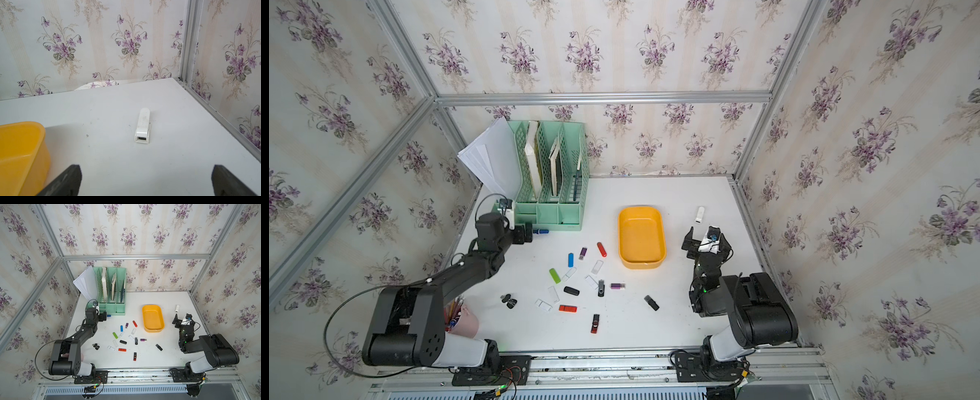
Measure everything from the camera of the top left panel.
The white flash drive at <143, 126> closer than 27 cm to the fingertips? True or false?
True
